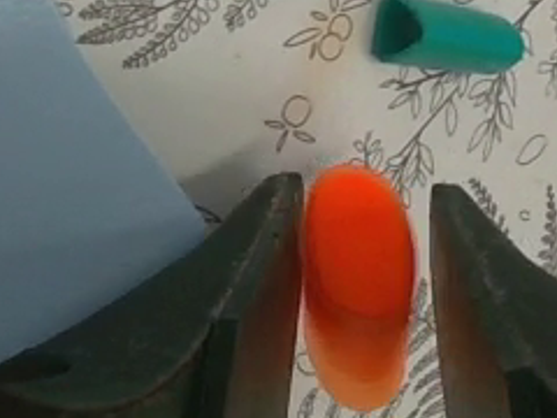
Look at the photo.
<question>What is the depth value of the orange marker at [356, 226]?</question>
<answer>5.3 in</answer>
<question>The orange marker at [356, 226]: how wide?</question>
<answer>0.6 in</answer>
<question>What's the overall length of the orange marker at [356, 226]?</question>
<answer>1.5 in</answer>
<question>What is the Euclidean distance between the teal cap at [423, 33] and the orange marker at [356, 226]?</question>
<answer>1.6 in</answer>
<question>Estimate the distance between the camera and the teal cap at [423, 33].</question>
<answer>6.2 in</answer>
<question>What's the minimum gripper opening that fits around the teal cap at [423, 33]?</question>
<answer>0.5 in</answer>
